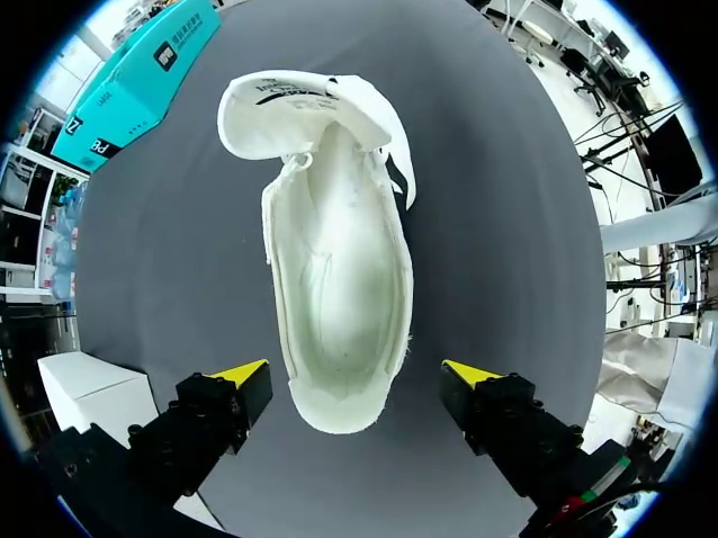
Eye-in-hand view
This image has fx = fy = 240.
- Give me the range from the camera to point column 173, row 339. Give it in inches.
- About 8.1 in
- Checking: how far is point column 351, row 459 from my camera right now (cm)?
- About 19.7 cm
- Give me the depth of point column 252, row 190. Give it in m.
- About 0.219 m
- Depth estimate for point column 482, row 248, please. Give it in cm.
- About 21.4 cm
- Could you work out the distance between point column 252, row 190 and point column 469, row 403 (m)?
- About 0.249 m
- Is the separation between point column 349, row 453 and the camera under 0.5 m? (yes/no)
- Yes
